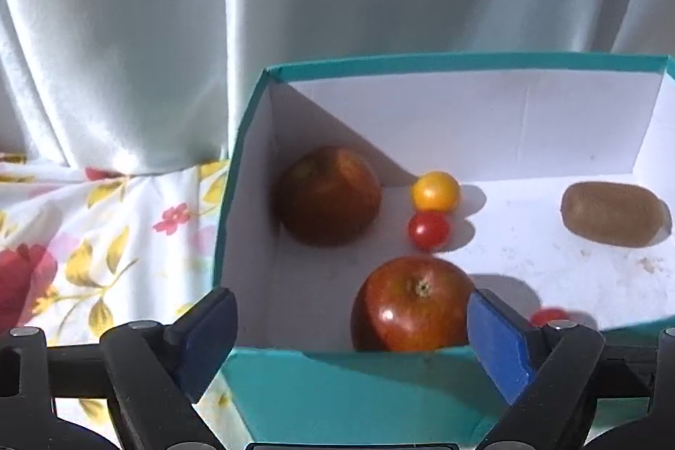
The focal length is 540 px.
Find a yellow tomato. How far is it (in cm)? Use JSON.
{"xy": [437, 189], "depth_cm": 36.1}
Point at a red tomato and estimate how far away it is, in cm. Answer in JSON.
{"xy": [427, 229], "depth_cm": 33.9}
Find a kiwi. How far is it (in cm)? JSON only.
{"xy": [611, 213], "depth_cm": 33.2}
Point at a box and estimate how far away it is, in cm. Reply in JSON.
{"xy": [420, 399], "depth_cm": 20.0}
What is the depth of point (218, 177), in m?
0.424
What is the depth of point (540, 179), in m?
0.398
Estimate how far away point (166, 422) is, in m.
0.068
